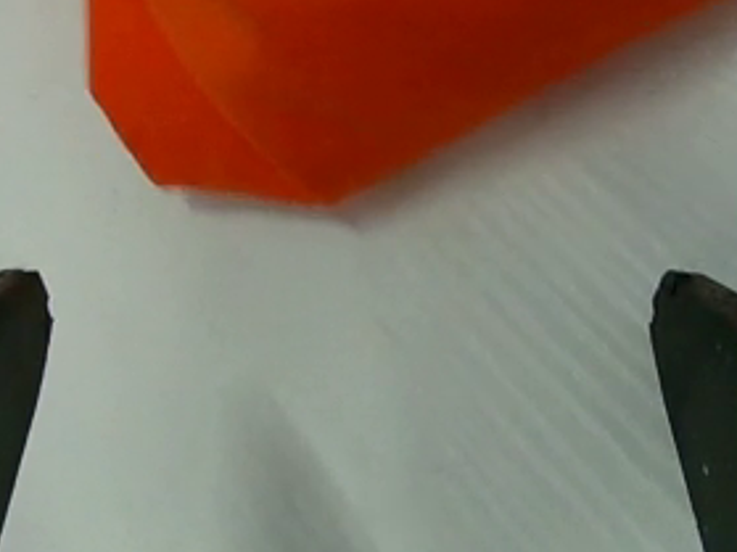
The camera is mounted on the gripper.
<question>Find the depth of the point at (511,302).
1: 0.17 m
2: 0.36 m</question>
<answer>1</answer>
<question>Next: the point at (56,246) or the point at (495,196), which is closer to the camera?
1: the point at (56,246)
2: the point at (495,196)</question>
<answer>2</answer>
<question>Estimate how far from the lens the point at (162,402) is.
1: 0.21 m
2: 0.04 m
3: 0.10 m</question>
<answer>1</answer>
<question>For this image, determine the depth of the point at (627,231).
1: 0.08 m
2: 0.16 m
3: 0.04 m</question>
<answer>2</answer>
